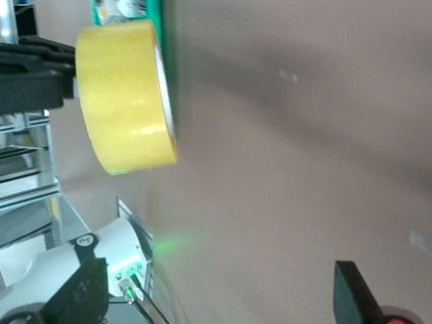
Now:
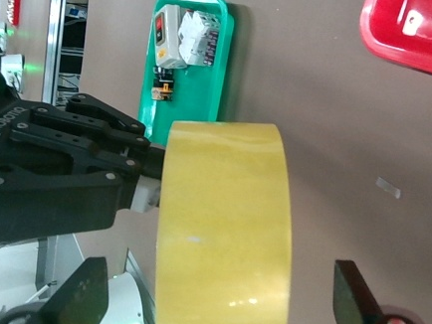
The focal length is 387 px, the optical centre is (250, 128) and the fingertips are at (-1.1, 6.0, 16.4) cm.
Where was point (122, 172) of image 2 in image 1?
[62, 71]
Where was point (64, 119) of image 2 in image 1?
[16, 48]
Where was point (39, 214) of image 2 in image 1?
[10, 98]
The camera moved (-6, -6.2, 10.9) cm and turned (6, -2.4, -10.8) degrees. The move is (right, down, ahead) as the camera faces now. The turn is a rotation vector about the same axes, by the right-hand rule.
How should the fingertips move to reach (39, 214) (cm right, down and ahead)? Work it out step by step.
In image 1: (10, 98)
Lens distortion: small
Without the rotation = (10, 98) rotated by (-6, 2.4, 10.8) degrees = (39, 97)
Disparity in y = 97 - 214 = -117 px
Pixels from centre = 97 - 128 = -31 px
Depth = (focal length × move down - pixels from centre × move ahead) / disparity = (387 × (-6.2) - (-31) × 10.9) / (-117) = (-2399.4 - (-337.9)) / (-117) = -2061.5 / (-117) = 17.6 cm
Right of the camera = (x - centre x) × depth / focal length = (39 - 250) × 17.6 / 387 = -9.6 cm
Down from the camera = (y - centre y) × depth / focal length = (214 - 128) × 17.6 / 387 = 3.9 cm
Offset = (right, down, depth) - fingertips = (-9.6, 3.9, 17.6) - (-1.1, 6.0, 16.4) = (-8.5, -2.1, 1.2) cm
If I closed now, would that point be between the fingertips? no
